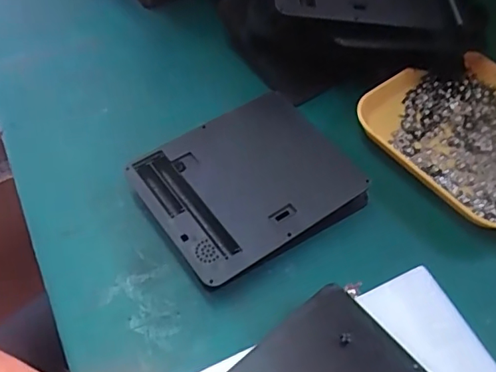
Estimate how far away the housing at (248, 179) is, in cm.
36.2
